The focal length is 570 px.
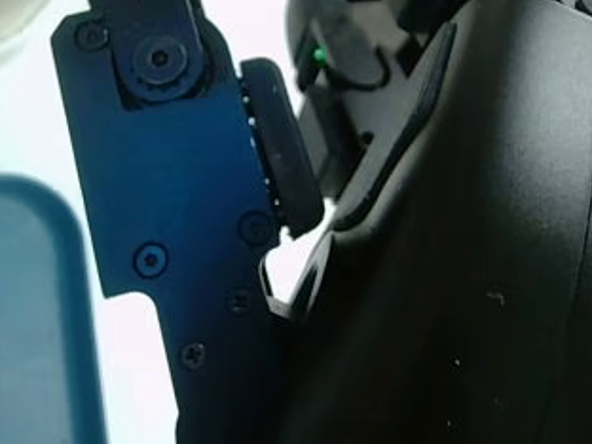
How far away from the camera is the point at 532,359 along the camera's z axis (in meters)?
0.057

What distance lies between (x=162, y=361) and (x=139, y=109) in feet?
0.853

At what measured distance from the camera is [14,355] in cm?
24.6

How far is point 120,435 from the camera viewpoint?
0.286 metres

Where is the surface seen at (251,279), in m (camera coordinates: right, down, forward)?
(-0.005, 0.007, 0.070)

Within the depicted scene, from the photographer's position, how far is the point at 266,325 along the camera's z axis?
0.070 m

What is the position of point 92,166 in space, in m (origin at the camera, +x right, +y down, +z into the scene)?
(-0.025, -0.007, 0.071)

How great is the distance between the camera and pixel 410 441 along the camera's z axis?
56 mm

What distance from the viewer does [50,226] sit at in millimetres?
264

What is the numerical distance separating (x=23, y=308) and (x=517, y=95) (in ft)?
0.785

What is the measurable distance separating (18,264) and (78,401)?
0.213ft

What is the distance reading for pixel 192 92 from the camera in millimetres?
71

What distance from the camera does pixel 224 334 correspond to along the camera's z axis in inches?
2.75

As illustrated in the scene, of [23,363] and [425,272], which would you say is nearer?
[425,272]

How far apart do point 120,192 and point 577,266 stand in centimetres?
5.2

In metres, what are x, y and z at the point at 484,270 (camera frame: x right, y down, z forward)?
(0.019, 0.005, 0.057)

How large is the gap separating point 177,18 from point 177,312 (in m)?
0.036

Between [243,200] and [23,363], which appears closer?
[243,200]

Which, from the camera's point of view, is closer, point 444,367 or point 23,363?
point 444,367

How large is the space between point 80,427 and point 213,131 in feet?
0.763

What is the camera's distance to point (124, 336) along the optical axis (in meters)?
0.294
